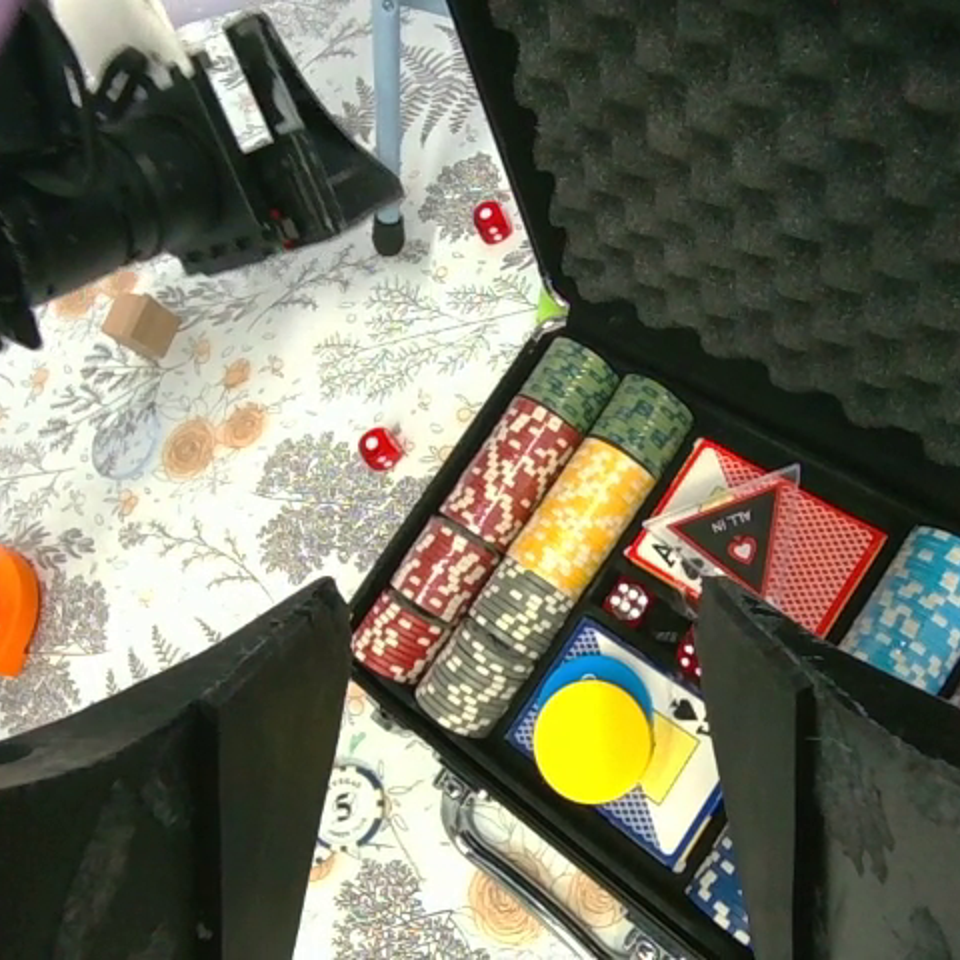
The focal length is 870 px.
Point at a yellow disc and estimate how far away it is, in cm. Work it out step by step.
Position in the image: (591, 721)
Edge pixels: (593, 681), (593, 803)
Size in the image = 803 - 681 = 122 px
True size ≈ 4.9 cm
Depth = focal length × true size / size in the image = 870 × 4.9 / 122 = 34.9 cm
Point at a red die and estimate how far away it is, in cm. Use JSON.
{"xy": [491, 221], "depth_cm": 49.9}
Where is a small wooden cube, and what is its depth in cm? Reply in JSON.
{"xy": [145, 325], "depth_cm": 55.8}
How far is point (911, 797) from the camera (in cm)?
6.5
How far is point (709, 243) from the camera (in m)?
0.33
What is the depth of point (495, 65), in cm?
31.9
